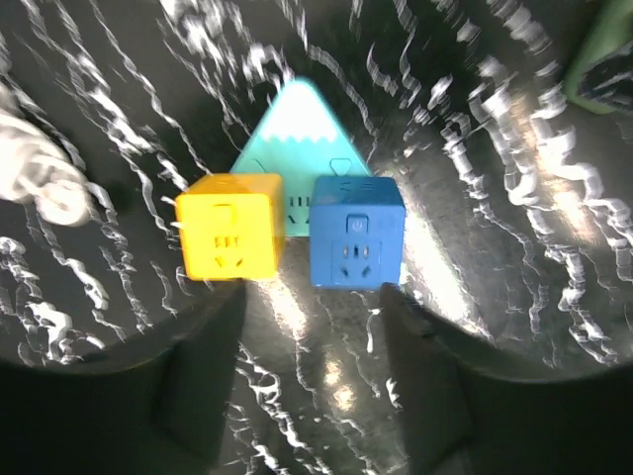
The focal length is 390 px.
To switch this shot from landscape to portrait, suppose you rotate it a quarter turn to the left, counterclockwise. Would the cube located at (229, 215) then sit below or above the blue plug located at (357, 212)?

below

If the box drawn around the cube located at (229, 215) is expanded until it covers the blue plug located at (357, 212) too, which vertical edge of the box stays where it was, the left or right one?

left

